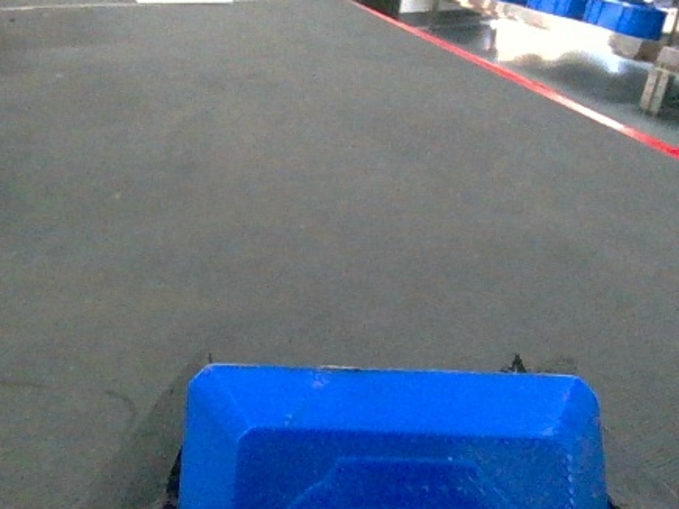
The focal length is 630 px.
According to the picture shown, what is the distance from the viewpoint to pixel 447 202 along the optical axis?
24.75 inches

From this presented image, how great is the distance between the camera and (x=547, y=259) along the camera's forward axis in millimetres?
543

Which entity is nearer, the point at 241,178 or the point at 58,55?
the point at 241,178

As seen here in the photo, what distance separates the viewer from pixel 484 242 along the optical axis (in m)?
0.56

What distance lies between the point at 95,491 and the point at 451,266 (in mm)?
472

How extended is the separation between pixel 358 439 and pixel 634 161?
77.4 centimetres

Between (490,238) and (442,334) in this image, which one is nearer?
(442,334)

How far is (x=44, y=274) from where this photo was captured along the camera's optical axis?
48.4 cm

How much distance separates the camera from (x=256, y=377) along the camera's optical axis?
7.0 centimetres

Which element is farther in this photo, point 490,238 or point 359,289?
point 490,238

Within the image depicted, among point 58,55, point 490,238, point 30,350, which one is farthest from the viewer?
point 58,55

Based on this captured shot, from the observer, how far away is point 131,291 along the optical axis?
0.47 meters

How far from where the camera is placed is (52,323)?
43.4 cm

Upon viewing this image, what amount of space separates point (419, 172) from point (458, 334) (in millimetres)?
277

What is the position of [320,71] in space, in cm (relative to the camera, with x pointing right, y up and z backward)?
(-3.1, 28.7, -98.4)

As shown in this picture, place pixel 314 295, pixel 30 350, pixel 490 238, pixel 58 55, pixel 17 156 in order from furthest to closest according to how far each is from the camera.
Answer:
pixel 58 55, pixel 17 156, pixel 490 238, pixel 314 295, pixel 30 350

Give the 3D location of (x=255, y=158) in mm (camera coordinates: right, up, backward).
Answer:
(-94, 106, -692)

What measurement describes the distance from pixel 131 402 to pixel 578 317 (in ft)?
1.05

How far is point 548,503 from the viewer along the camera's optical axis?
6.5cm

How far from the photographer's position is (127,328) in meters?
0.43

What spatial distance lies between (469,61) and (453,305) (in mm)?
702

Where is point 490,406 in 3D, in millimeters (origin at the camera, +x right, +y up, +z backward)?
(16, -16, -69)
